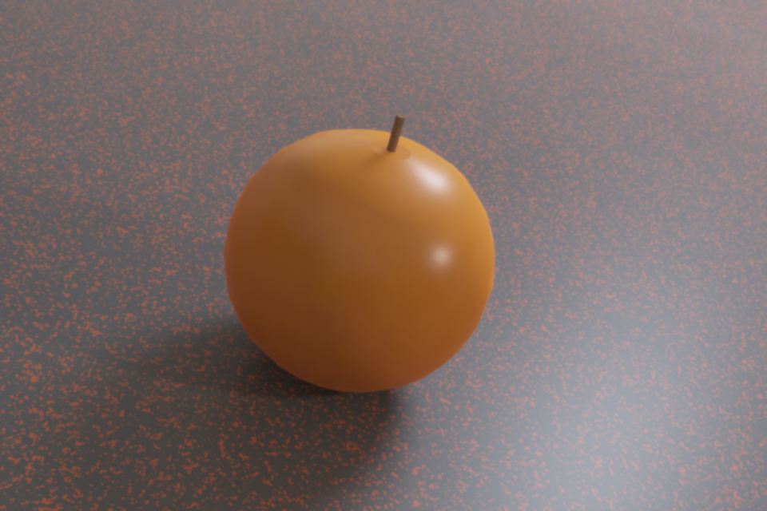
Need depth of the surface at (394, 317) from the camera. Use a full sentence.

By my estimate, the surface at (394, 317) is 10.8 in from the camera.

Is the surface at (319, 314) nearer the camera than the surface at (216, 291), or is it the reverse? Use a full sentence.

In the comparison between the surface at (319, 314) and the surface at (216, 291), the closer to the camera is the surface at (319, 314).

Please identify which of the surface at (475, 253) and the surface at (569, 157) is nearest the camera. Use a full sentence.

Of the surface at (475, 253) and the surface at (569, 157), the lower depth value goes to the surface at (475, 253).

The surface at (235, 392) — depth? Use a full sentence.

The z-distance from the camera to the surface at (235, 392) is 11.8 in.

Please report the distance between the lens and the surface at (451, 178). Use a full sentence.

In camera coordinates, the surface at (451, 178) has a depth of 11.6 in.

